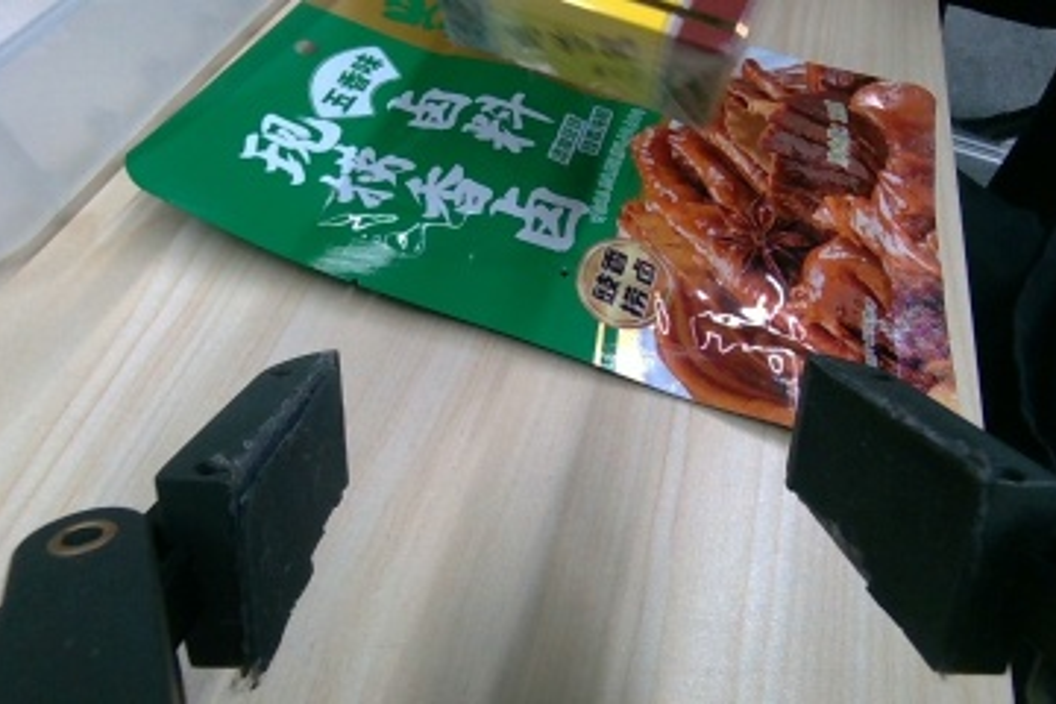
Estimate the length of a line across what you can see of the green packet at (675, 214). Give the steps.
Actual size ~ 23.1 cm
Edge pixels: (192, 100), (940, 277)
Size in the image = sqrt((940 - 192)**2 + (277 - 100)**2) = 769 px
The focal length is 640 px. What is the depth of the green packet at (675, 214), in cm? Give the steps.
Depth = focal length * actual size / size in the image = 640 * 23.1 / 769 = 19.2 cm
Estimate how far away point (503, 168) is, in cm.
18.9
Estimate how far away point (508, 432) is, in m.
0.160
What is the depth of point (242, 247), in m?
0.181
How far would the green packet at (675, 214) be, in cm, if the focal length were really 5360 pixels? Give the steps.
Depth = focal length * actual size / size in the image = 5360 * 23.1 / 769 = 161.0 cm
